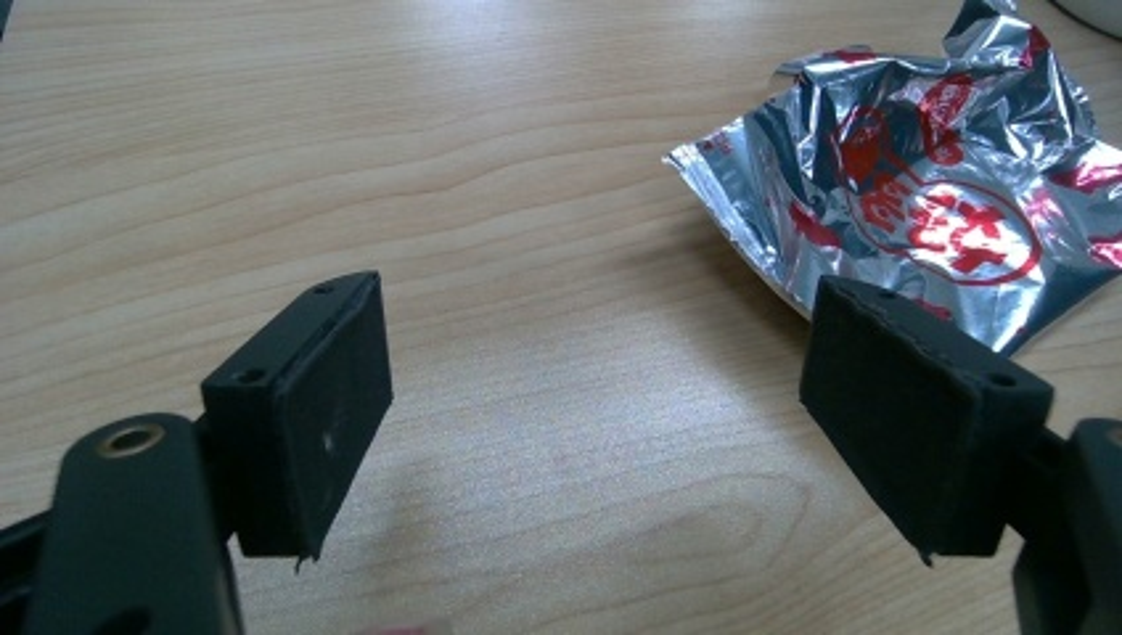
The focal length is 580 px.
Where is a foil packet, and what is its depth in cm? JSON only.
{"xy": [916, 178], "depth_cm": 17.6}
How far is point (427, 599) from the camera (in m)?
0.111
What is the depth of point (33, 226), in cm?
15.1
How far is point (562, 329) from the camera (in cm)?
14.8
